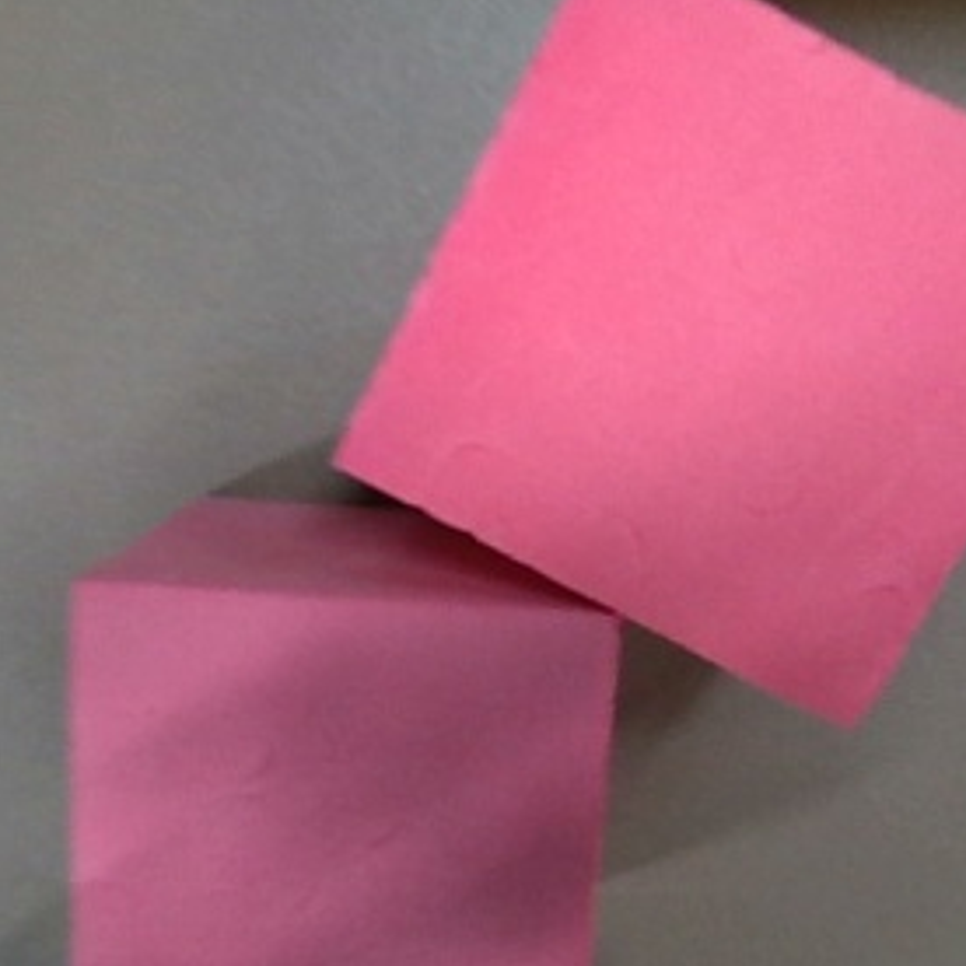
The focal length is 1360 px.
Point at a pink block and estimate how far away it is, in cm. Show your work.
Pixel: (750, 316)
Edge pixels: (609, 604), (885, 73)
Apparent size = √((885 - 609)² + (604 - 73)²) = 598 px
True size ≈ 5.8 cm
Depth = focal length × true size / apparent size = 1360 × 5.8 / 598 = 13.2 cm
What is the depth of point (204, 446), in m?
0.204
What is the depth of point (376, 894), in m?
0.144
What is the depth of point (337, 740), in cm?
14.1
